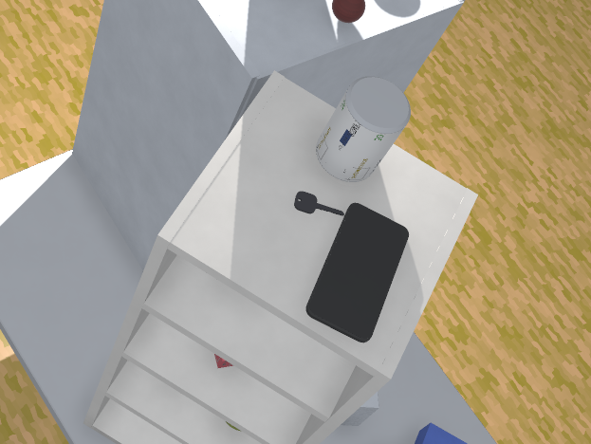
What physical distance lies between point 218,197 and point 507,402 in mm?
1694

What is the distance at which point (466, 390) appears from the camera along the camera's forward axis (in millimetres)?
2558

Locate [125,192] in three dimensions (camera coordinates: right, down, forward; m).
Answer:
(-0.283, -0.050, 1.657)

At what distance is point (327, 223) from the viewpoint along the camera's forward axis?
110.5 centimetres

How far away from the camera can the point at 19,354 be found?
62.87 inches

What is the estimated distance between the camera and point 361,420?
1.685 meters

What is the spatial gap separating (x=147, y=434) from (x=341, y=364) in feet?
1.640

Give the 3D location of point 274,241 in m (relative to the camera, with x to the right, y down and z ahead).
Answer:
(-0.022, 0.021, 1.073)

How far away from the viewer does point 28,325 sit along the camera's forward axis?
161.9 cm

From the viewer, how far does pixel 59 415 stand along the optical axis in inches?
61.65

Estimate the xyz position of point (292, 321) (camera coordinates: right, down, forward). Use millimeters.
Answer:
(-3, 103, 1040)

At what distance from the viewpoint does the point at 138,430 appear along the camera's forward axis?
5.176ft

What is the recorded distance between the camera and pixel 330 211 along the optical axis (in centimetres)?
111.1

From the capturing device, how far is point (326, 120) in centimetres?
117.4
